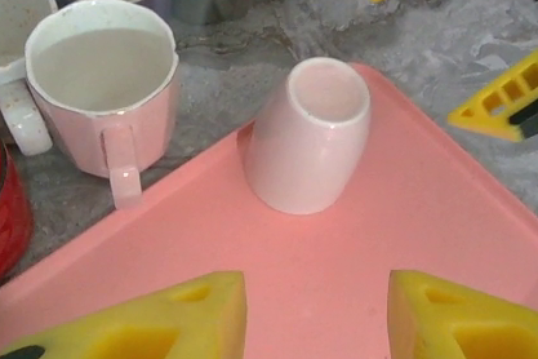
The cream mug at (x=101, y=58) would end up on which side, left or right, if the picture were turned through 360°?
Left
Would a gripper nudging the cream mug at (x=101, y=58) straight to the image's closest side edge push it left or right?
Left
